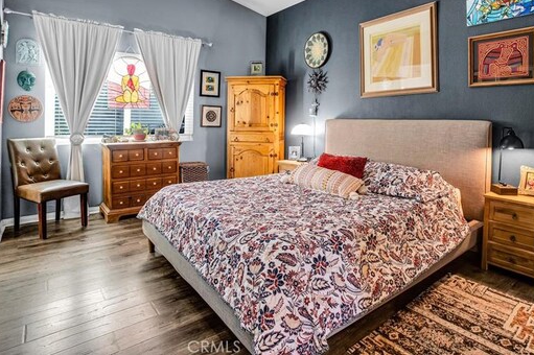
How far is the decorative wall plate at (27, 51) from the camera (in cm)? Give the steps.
Opposite edges: (27, 38), (27, 64)
Real size ~ 31.5 cm
Size in the image = 64 - 38 = 26 px
Focal length ~ 320 px
Depth = focal length * real size / size in the image = 320 * 31.5 / 26 = 387.7 cm
